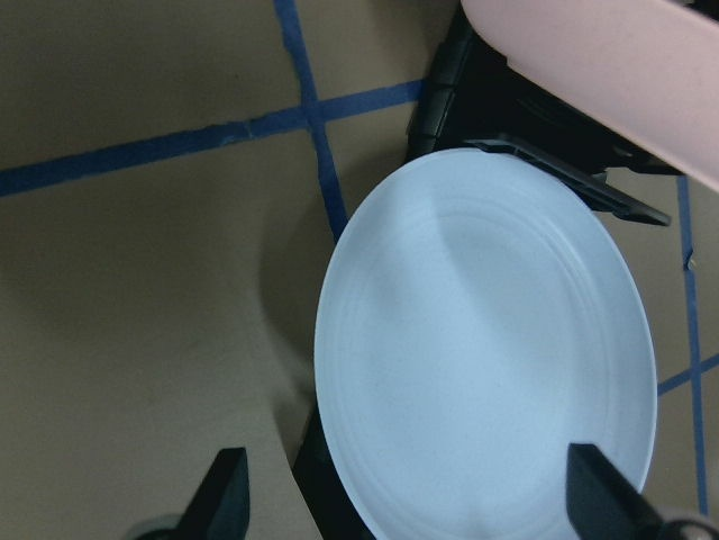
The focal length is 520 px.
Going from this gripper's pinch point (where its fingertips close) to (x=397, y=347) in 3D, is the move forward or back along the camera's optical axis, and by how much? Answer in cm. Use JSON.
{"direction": "forward", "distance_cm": 9.1}

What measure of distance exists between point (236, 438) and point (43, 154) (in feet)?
0.488

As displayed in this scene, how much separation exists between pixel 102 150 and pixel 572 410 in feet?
0.850

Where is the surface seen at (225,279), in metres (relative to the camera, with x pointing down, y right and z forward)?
(0.005, -0.063, 0.236)

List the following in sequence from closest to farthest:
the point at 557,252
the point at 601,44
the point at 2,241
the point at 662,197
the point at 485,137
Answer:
the point at 601,44 < the point at 2,241 < the point at 485,137 < the point at 557,252 < the point at 662,197

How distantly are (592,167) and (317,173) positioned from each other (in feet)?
0.488

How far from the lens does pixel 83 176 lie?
20.8cm

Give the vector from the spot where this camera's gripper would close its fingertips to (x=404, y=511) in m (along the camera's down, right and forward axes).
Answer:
(0.056, 0.007, 0.085)

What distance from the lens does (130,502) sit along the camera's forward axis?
236 mm

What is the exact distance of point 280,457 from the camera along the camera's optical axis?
0.260 meters

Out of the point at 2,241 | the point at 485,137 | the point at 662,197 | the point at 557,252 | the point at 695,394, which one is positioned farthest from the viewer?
the point at 695,394

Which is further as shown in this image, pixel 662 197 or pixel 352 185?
pixel 662 197

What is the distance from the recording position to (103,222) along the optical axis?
21.4 centimetres

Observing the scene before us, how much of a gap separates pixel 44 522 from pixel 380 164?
22.0cm

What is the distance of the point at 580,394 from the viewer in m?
0.279

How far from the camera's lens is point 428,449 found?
0.261 meters

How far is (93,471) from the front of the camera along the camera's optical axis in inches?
8.96

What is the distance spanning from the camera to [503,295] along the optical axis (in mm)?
272

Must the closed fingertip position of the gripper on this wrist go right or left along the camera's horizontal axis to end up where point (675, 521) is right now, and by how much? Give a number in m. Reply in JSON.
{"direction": "right", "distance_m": 0.052}

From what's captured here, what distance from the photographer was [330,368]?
0.230 metres

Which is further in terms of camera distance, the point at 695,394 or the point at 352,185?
the point at 695,394

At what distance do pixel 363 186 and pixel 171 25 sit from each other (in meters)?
0.107

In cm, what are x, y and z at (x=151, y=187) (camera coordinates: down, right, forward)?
(-3.4, -9.0, 21.8)

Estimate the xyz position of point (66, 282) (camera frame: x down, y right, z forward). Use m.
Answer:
(0.006, -0.122, 0.212)

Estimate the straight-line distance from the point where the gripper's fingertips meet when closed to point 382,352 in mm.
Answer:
89

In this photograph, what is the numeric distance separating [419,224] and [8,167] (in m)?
0.170

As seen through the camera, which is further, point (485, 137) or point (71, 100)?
point (485, 137)
